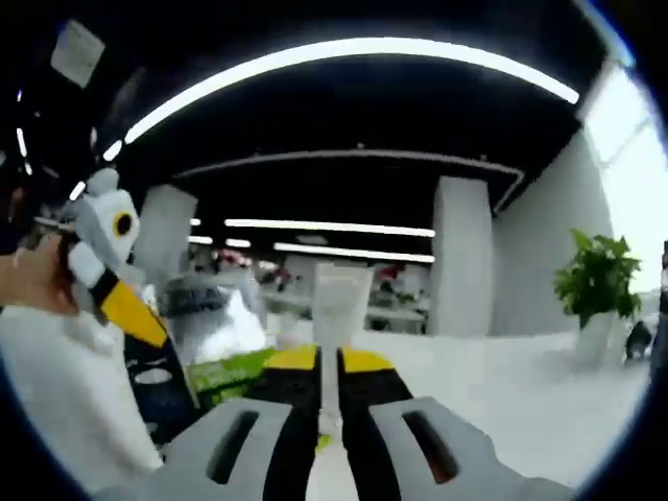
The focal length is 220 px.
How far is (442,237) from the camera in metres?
2.76

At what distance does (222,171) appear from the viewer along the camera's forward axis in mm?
3517

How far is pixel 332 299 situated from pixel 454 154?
302.6 centimetres

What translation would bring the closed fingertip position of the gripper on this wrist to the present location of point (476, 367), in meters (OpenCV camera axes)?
(0.354, 0.245, 0.288)

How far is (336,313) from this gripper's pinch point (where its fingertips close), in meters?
0.08

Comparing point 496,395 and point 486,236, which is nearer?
point 496,395

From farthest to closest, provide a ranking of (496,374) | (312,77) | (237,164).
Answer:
1. (237,164)
2. (312,77)
3. (496,374)

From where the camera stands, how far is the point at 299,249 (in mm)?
4746

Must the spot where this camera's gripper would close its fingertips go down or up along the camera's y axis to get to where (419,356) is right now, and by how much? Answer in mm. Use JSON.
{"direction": "down", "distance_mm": 258}

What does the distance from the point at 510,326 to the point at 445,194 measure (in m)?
2.18

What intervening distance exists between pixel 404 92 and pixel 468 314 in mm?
2706

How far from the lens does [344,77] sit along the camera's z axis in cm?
172.9

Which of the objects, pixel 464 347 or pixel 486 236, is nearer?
pixel 464 347

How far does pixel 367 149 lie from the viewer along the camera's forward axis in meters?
2.60

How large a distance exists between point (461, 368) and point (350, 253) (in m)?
4.31

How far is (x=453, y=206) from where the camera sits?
272.5cm

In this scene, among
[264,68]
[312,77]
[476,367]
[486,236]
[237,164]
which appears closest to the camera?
[476,367]

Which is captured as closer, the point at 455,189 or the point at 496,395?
the point at 496,395

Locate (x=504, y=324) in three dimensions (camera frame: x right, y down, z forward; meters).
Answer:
(2.605, 1.130, 2.469)

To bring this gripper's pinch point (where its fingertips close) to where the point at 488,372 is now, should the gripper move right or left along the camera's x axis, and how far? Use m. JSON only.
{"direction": "right", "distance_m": 0.362}

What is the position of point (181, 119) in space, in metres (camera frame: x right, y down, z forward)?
(-2.191, -1.883, 2.235)

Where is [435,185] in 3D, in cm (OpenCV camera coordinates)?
(162.9, -101.5, 313.5)

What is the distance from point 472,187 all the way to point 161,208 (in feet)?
17.30

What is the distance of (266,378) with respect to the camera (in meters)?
0.07

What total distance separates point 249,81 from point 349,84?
1.09 meters

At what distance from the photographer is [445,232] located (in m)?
2.69

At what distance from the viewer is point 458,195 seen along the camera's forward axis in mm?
2727
